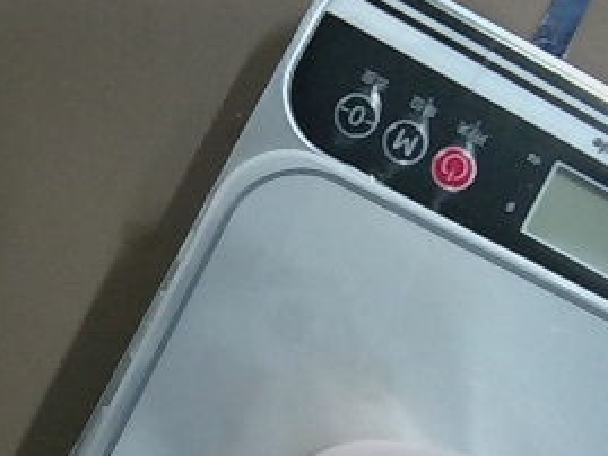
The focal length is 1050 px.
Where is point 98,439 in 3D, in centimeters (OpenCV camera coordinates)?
(-5.0, 5.2, 25.6)

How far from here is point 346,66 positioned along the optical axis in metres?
0.274

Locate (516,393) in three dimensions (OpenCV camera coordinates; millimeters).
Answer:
(54, 42, 269)

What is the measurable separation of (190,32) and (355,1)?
0.153ft

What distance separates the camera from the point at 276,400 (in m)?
0.262

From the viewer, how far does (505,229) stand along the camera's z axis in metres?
0.277

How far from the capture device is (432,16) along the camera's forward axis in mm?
278

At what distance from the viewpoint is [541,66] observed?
281mm

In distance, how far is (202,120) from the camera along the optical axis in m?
0.287

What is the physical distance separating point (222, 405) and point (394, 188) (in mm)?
71

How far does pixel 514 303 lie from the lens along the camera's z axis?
269 mm

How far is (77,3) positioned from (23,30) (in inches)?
0.65

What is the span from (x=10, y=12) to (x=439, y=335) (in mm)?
143

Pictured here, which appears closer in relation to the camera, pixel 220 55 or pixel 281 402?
pixel 281 402

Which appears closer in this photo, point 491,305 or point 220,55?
point 491,305

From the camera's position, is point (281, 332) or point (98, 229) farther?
point (98, 229)

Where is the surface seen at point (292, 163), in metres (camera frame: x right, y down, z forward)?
(-0.003, -0.016, 0.256)

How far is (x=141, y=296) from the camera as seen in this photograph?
11.21 inches

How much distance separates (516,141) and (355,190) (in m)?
0.048

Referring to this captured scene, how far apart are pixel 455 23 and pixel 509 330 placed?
0.081 m

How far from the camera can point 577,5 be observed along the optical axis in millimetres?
302
